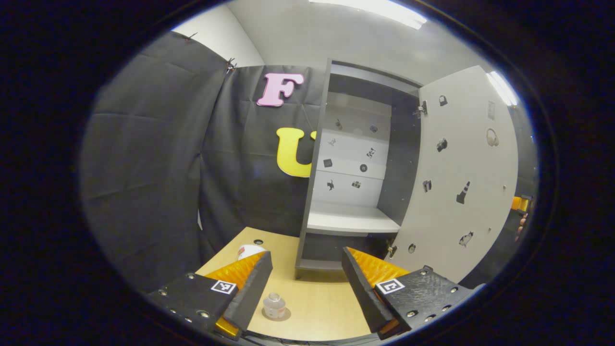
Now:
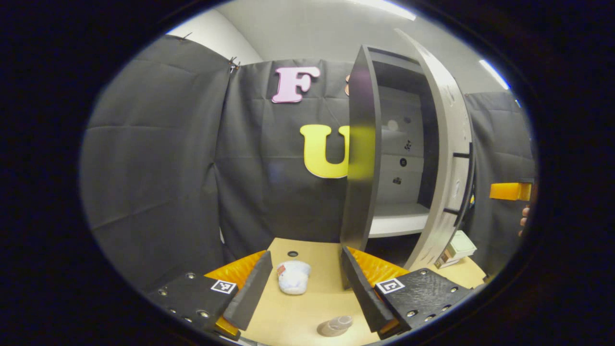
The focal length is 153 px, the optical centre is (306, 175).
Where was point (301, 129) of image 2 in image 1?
[278, 131]
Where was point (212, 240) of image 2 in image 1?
[189, 223]
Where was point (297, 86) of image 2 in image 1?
[280, 92]
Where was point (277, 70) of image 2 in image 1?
[266, 75]
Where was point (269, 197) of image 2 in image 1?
[243, 189]
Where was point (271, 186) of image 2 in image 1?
[245, 179]
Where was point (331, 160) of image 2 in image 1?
[301, 160]
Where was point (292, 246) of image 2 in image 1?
[259, 235]
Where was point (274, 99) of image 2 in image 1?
[258, 102]
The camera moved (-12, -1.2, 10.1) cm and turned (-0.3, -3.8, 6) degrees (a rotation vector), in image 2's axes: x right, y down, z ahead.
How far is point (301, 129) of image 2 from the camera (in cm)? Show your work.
In image 1: (278, 131)
Lens distortion: too large to triangulate
Estimated depth ≈ 78.9 cm
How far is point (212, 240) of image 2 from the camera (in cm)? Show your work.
In image 1: (189, 223)
Lens distortion: too large to triangulate
Estimated depth ≈ 68.3 cm
